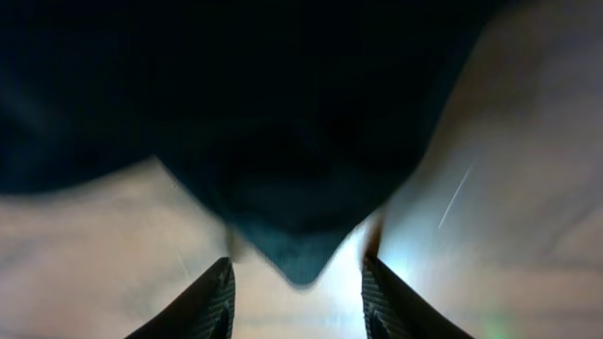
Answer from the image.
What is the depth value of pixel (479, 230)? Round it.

3 inches.

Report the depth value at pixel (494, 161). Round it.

3 inches.

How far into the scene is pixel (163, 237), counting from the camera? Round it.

4 inches.

